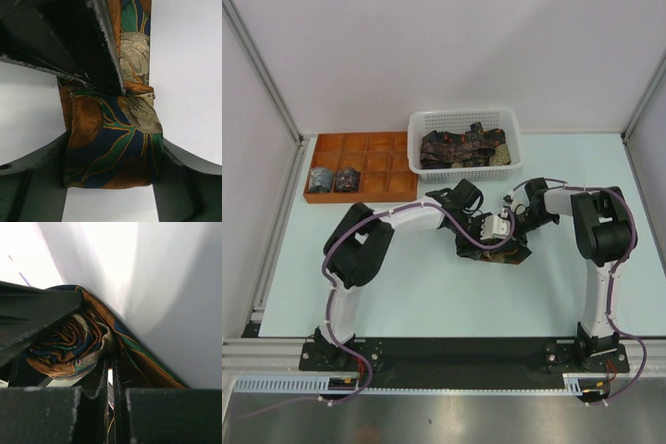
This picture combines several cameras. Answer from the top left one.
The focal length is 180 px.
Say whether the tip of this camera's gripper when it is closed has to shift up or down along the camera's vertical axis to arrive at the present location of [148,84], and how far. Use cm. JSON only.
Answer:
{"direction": "up", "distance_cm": 4.1}

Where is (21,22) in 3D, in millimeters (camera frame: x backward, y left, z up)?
(-77, 39, 38)

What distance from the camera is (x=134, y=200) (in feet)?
0.54

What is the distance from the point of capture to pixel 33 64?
9.5 centimetres

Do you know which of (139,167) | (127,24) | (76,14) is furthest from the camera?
(127,24)

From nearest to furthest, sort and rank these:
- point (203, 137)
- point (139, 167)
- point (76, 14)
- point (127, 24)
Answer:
point (76, 14), point (139, 167), point (127, 24), point (203, 137)

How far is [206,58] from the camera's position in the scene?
144 mm

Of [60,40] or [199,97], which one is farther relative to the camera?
[199,97]

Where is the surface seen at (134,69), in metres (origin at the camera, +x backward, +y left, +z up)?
(-0.139, -0.018, 0.032)

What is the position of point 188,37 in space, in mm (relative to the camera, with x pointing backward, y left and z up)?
(-141, -62, 58)

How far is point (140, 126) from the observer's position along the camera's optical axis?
106mm

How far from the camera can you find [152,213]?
0.552 ft

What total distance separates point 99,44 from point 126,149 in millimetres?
58

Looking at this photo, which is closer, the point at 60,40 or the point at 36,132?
the point at 60,40

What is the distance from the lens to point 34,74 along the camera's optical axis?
0.14 m

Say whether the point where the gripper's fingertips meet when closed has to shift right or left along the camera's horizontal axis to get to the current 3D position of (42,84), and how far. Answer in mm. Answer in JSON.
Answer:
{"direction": "left", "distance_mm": 50}

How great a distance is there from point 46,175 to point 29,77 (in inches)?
3.26

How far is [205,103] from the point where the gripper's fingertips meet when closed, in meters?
0.09

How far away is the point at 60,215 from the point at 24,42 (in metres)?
0.10

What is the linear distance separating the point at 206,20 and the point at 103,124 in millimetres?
116

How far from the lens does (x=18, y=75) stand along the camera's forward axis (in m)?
0.14

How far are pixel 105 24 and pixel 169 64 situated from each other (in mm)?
84

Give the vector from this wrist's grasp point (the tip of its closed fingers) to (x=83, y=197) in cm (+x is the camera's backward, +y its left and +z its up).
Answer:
(-0.7, 2.2, -5.7)

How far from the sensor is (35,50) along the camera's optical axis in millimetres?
90

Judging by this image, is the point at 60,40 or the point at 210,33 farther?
the point at 210,33

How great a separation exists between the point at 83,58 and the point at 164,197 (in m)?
0.09

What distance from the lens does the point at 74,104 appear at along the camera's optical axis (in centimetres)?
11.3
